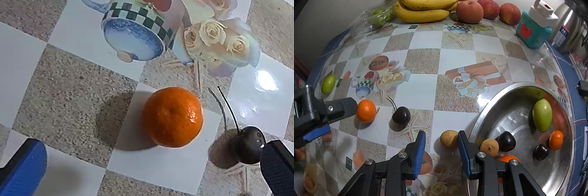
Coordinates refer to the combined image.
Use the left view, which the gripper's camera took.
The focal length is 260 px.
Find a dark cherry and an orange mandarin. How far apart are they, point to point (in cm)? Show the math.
Dark cherry: at (248, 144), depth ≈ 16.7 cm
Orange mandarin: at (172, 116), depth ≈ 14.4 cm
Difference across the image ≈ 6.2 cm
Depth difference = 16.7 − 14.4 = 2.3 cm
Straight-line distance = √(difference across the image² + depth difference²) = √(6.2² + 2.3²) = 6.6 cm
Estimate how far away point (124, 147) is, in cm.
16.3
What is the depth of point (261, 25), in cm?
21.1
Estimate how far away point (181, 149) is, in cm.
17.3
